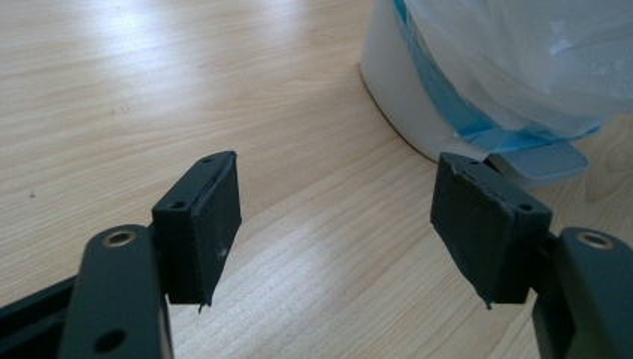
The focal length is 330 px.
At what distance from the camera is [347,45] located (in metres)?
0.354

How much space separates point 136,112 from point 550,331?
0.879 feet

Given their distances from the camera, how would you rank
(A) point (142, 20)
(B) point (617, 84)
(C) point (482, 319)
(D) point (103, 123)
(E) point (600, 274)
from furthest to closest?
(A) point (142, 20) > (D) point (103, 123) > (C) point (482, 319) > (B) point (617, 84) > (E) point (600, 274)

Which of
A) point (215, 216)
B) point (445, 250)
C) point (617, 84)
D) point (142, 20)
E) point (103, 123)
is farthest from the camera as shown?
point (142, 20)

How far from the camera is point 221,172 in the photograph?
95 millimetres

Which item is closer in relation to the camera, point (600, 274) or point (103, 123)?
point (600, 274)

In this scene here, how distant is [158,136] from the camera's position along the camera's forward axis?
0.231 m

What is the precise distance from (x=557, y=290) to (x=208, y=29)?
0.358 m

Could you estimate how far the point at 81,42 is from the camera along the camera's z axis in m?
0.287

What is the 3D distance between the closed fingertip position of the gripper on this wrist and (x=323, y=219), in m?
0.098

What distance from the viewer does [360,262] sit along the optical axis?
195 millimetres

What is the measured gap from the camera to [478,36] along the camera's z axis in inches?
6.19

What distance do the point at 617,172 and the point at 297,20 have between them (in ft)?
1.147

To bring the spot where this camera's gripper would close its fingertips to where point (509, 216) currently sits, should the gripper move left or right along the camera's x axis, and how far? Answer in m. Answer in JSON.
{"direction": "right", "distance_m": 0.034}

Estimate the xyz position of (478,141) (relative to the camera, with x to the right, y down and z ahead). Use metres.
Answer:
(0.111, -0.026, 0.222)

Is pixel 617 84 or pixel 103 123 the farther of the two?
pixel 103 123

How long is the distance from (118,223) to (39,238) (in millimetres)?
38

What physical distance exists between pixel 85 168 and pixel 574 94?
0.912ft

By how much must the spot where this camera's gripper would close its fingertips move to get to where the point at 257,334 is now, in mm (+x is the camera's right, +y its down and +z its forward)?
(-39, 70, 48)

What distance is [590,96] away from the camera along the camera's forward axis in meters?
0.151

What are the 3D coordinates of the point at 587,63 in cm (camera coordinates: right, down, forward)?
(11.6, -5.0, 13.8)

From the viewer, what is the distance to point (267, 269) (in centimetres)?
18.3

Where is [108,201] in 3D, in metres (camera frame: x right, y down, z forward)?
(-0.126, 0.013, 0.195)

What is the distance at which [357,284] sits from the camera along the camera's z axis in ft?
0.609

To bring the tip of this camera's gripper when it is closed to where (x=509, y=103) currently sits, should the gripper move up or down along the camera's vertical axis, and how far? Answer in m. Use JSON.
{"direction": "up", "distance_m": 0.051}

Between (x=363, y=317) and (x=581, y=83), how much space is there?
0.506 feet

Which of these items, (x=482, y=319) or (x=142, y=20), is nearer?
(x=482, y=319)
